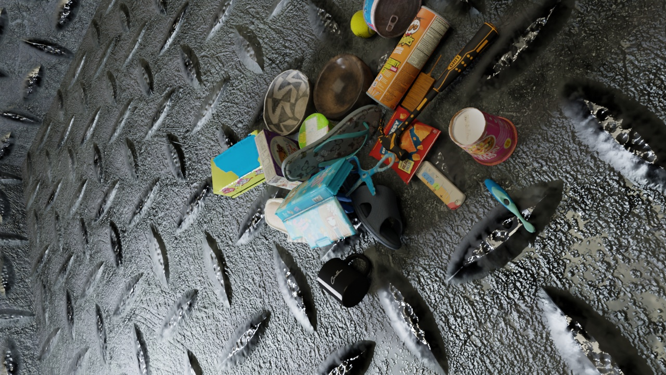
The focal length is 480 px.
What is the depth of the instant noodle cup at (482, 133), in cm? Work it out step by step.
Edges: (448, 126), (515, 148)
Physical size parallel to the image plane ≈ 12.9 cm
Apparent size = √((515 − 448)² + (148 − 126)²) = 71 px
Depth = focal length × physical size ÷ apparent size = 480 × 12.9 ÷ 71 = 87.2 cm
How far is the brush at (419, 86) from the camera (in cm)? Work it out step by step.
Edges: (441, 54), (406, 108)
Physical size parallel to the image plane ≈ 14.0 cm
Apparent size = √((441 − 406)² + (108 − 54)²) = 64 px
Depth = focal length × physical size ÷ apparent size = 480 × 14.0 ÷ 64 = 105.0 cm
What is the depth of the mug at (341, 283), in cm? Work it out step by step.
Edges: (317, 279), (370, 279)
Physical size parallel to the image plane ≈ 11.9 cm
Apparent size = 370 − 317 = 53 px
Depth = focal length × physical size ÷ apparent size = 480 × 11.9 ÷ 53 = 107.8 cm
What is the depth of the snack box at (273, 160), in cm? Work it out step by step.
Edges: (274, 132), (287, 189)
Physical size parallel to the image plane ≈ 14.8 cm
Apparent size = √((287 − 274)² + (189 − 132)²) = 58 px
Depth = focal length × physical size ÷ apparent size = 480 × 14.8 ÷ 58 = 122.5 cm
